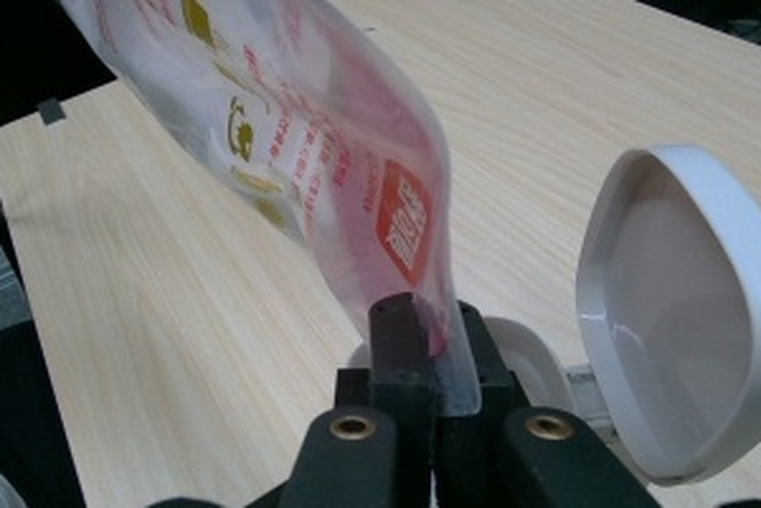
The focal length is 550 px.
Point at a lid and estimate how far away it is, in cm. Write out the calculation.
Location: (696, 311)
Edges: (616, 166), (754, 444)
Apparent span = √((754 − 616)² + (444 − 166)²) = 310 px
Actual span ≈ 7.4 cm
Depth = focal length × actual span ÷ apparent span = 550 × 7.4 ÷ 310 = 13.1 cm
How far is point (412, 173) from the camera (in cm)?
9.9
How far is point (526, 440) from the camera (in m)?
0.069
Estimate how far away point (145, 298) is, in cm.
36.7
